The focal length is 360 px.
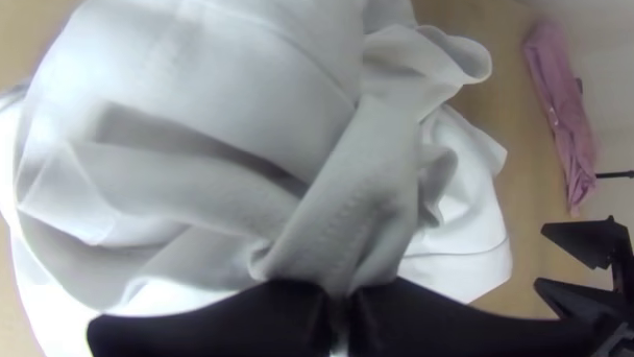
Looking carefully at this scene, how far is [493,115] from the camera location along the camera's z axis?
383 millimetres

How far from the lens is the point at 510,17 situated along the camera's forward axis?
1.434 ft

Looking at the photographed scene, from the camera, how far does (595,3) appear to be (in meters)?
0.713

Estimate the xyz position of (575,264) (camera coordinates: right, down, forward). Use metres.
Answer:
(0.478, 0.164, 0.531)

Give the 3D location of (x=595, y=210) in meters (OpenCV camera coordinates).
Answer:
(1.415, 0.170, 1.428)

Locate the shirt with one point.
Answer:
[217, 61]

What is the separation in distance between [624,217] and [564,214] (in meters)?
1.354

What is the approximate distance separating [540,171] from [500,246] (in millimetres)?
306

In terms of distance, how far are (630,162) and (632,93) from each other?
340 millimetres

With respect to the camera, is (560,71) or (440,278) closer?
(440,278)

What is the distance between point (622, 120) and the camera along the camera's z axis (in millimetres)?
1279

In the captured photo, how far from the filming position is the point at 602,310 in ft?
0.629

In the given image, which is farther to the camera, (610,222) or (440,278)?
(610,222)

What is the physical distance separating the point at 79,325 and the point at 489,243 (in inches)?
10.23

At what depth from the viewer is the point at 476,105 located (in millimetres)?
363

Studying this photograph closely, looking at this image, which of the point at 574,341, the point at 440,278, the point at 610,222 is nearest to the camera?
the point at 574,341

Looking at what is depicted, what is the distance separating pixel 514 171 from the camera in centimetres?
40.2

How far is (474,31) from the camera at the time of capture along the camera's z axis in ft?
1.239
